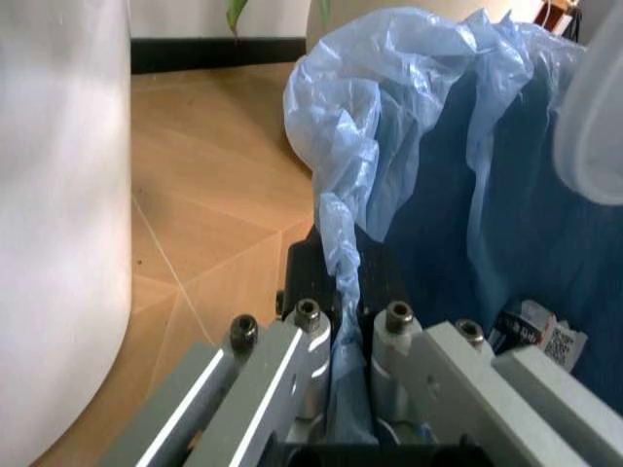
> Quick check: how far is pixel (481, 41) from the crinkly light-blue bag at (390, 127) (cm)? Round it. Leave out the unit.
5
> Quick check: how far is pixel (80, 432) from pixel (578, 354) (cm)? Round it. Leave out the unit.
45
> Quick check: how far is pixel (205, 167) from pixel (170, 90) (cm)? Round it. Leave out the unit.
21
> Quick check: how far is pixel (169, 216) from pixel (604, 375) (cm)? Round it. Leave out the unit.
55
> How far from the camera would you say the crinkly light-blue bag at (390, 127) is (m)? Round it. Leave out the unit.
0.13
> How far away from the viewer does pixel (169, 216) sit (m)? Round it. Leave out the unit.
0.54
